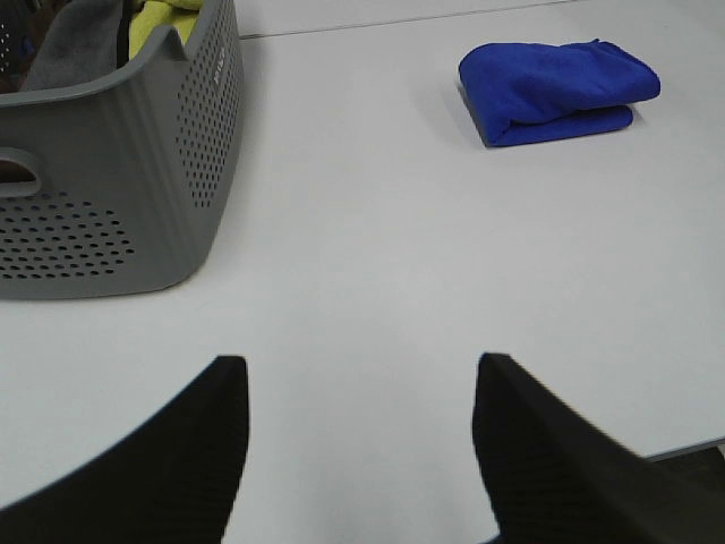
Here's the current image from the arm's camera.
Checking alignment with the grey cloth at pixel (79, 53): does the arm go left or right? left
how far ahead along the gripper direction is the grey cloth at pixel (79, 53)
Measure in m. 0.38 m
